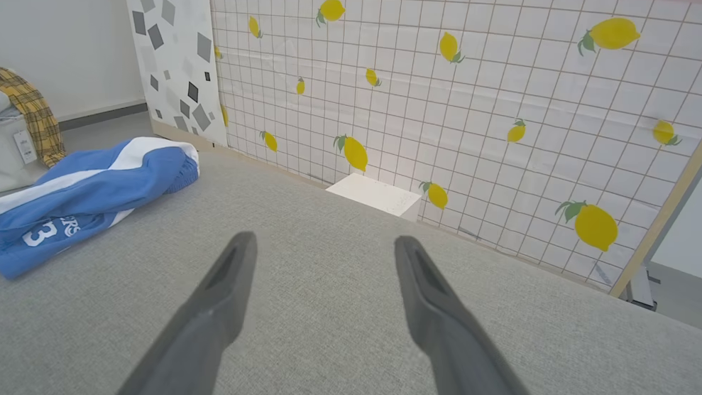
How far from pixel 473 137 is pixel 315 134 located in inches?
17.42

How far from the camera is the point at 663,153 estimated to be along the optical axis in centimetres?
65.1

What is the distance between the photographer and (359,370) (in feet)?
0.774

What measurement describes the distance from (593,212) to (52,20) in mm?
2056

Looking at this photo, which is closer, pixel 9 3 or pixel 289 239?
pixel 289 239

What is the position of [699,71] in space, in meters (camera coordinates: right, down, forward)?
(0.544, -0.197, 0.589)

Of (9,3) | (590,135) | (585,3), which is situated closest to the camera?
(585,3)

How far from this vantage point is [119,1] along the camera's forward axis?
1.581 metres

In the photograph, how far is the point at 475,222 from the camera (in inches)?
34.90

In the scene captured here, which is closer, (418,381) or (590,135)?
(418,381)

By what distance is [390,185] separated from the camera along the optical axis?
976 millimetres

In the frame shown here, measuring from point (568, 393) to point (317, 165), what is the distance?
0.916m

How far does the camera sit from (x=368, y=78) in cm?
89.2

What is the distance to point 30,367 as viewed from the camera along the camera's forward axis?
21.4cm

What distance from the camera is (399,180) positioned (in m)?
0.956

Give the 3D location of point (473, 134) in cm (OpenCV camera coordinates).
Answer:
(26.9, -13.7, 81.1)

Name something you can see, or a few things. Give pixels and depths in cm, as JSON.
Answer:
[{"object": "garment", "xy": [77, 202], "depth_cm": 33.0}]

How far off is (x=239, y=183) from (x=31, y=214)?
9.19 inches
